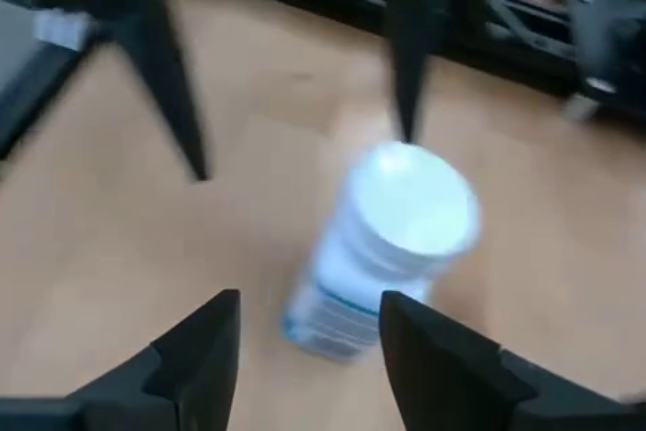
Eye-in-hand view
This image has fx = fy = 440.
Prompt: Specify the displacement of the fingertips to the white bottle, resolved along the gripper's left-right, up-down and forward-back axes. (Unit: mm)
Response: 27 mm right; 16 mm up; 23 mm forward.

